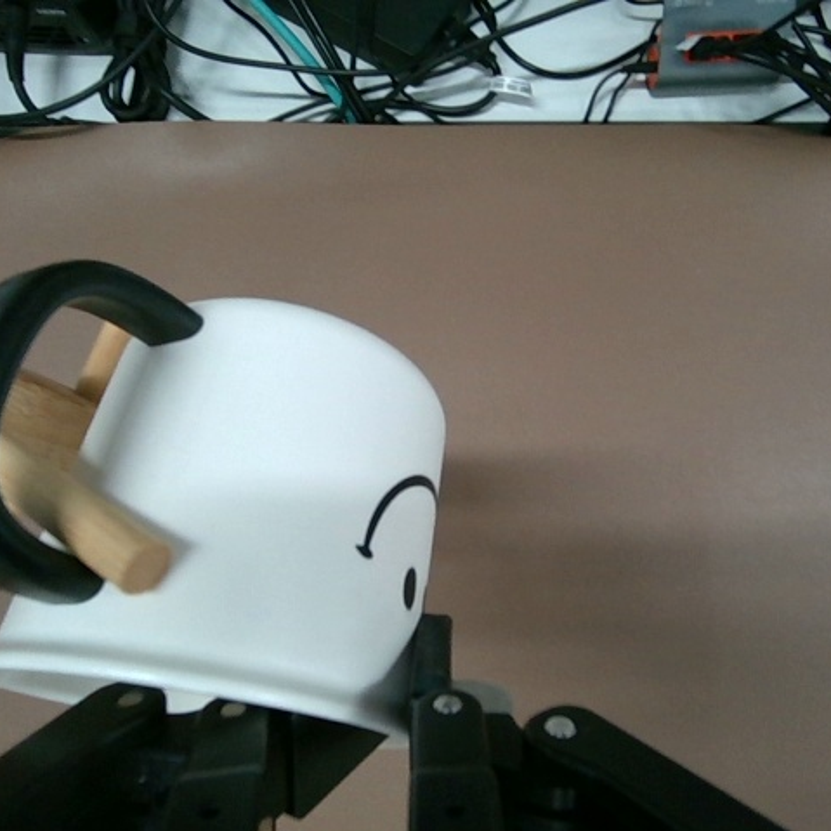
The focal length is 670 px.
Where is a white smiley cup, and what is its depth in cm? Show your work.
Pixel: (274, 438)
Endpoints: (187, 708), (236, 299)
Size in the image = √((236 − 187)² + (708 − 299)²) = 412 px
True size ≈ 7.9 cm
Depth = focal length × true size ÷ size in the image = 670 × 7.9 ÷ 412 = 12.8 cm
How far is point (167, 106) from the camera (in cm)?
49.0
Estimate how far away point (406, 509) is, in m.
0.142
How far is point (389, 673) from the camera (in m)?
0.130
